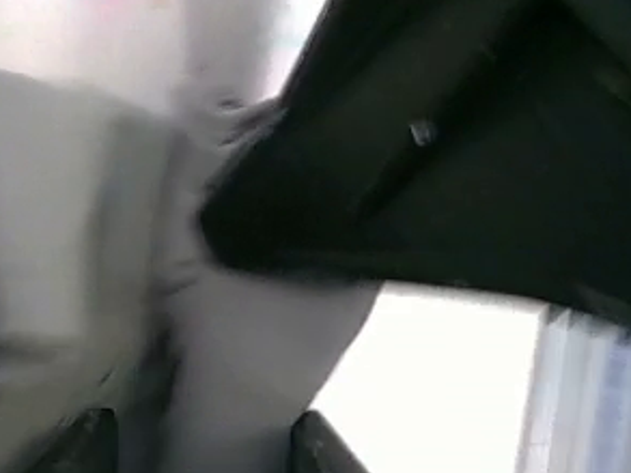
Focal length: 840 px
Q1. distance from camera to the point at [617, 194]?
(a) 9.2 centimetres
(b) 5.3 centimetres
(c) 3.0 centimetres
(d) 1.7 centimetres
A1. (a)

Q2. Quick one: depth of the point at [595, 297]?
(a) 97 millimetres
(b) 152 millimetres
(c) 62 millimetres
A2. (a)

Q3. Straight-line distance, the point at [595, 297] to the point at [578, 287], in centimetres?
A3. 0.2 centimetres

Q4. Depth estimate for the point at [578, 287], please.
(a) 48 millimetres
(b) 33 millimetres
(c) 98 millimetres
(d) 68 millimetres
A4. (c)

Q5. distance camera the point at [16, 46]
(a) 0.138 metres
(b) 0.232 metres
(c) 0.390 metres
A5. (a)

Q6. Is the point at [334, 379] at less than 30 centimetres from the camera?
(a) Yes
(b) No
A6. (a)

